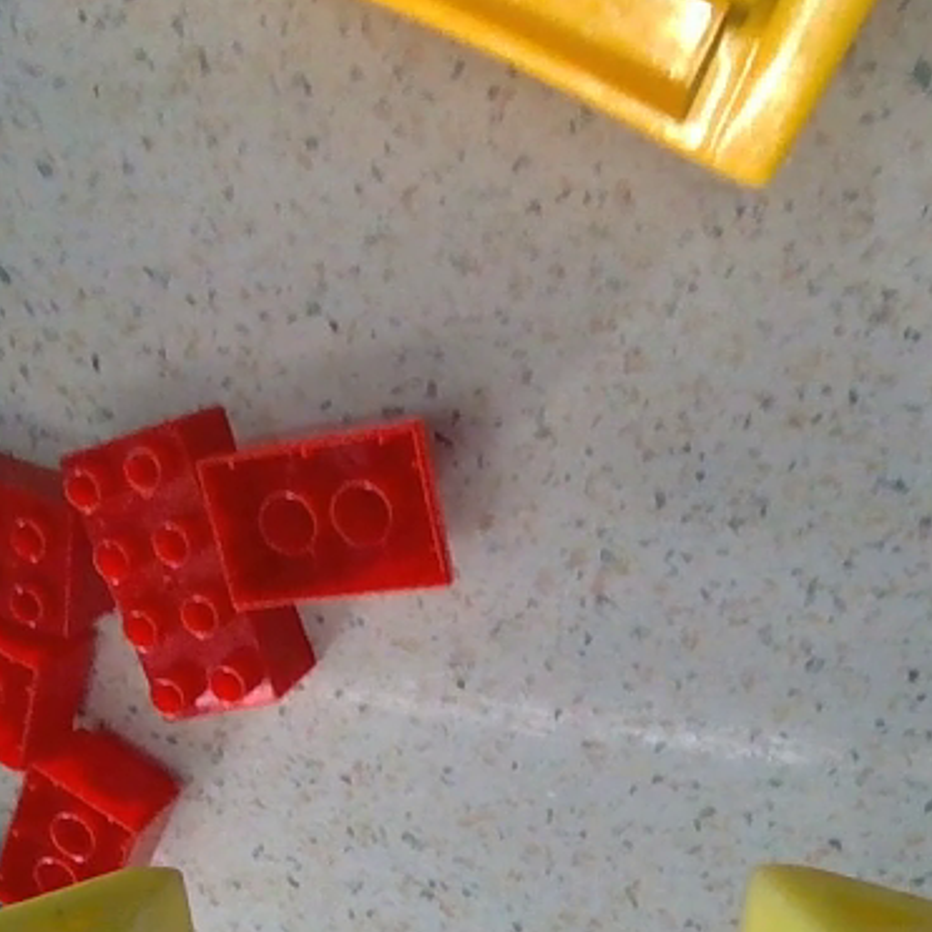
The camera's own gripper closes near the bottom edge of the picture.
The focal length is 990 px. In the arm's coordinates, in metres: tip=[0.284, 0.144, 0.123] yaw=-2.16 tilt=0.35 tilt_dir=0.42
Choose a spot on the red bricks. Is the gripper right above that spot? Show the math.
Red bricks: at (144, 591)
Spot straight below the gripper: (627, 571)
Offset right in the picture ≈ -0.100 m
Offset up in the picture ≈ -0.007 m
Picture right, in the arm's axes = (cos(yaw), sin(yaw)) = (cos(-2.16), sin(-2.16)) = (-0.556, -0.831)
Picture up, in the arm's axes = (-sin(yaw), cos(yaw)) = (0.831, -0.556)
Move = offset right × picture right + offset up × picture up = -0.100 × (-0.556, -0.831) + (-0.007) × (0.831, -0.556) = (0.050, 0.087) m
Target = tip + move = (0.284, 0.144) + (0.050, 0.087) = (0.334, 0.231) m
Length of the move = √(0.050² + 0.087²) = 0.100 m
Lined up (within 0.02 m)? 0.100 ≥ 0.02, so no
